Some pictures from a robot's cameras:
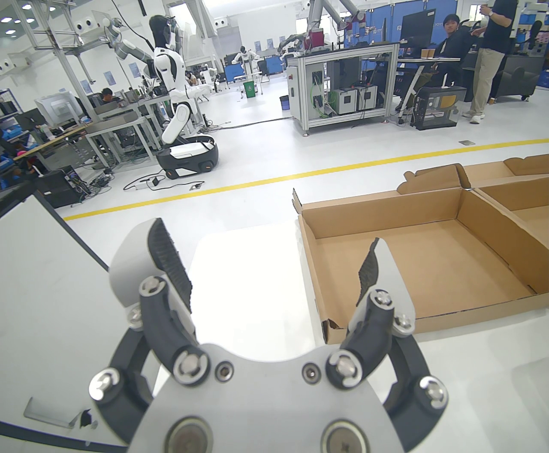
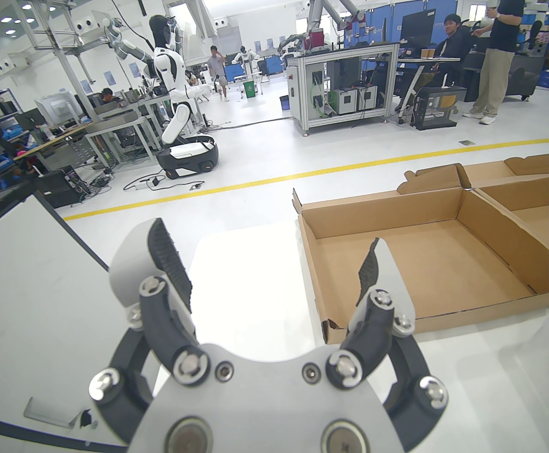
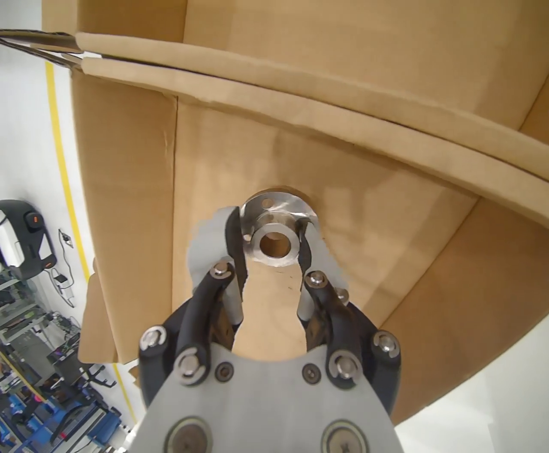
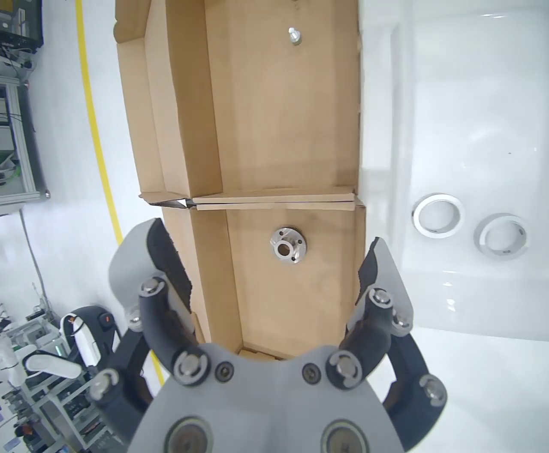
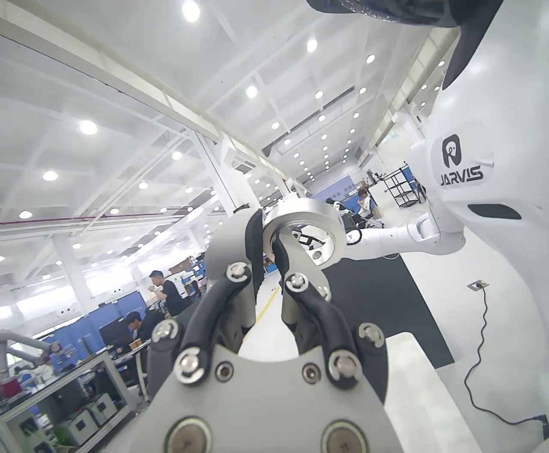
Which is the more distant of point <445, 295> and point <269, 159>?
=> point <269, 159>
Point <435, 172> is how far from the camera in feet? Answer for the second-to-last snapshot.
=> 0.7
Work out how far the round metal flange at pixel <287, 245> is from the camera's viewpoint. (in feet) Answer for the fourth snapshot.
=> 0.9
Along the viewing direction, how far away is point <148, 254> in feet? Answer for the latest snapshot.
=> 27.2
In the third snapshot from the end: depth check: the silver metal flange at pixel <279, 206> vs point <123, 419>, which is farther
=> point <123, 419>
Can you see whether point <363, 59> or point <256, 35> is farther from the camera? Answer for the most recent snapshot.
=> point <363, 59>
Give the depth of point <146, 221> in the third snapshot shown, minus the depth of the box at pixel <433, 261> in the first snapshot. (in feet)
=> -0.5
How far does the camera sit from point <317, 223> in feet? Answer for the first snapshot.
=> 1.3
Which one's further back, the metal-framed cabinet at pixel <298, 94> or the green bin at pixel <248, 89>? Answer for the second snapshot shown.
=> green bin
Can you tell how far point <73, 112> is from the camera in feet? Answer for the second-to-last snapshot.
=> 5.1
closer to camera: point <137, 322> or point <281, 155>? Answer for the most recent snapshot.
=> point <137, 322>
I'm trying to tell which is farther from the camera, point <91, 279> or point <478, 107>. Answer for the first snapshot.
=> point <478, 107>
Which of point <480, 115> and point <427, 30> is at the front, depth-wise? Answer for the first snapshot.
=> point <427, 30>
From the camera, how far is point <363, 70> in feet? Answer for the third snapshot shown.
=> 0.3
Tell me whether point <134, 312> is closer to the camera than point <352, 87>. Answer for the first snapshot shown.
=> Yes.
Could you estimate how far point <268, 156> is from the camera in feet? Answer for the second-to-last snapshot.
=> 1.0
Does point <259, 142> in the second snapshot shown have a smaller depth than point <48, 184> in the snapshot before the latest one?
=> No.
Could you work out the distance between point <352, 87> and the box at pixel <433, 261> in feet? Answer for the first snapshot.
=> 10.5
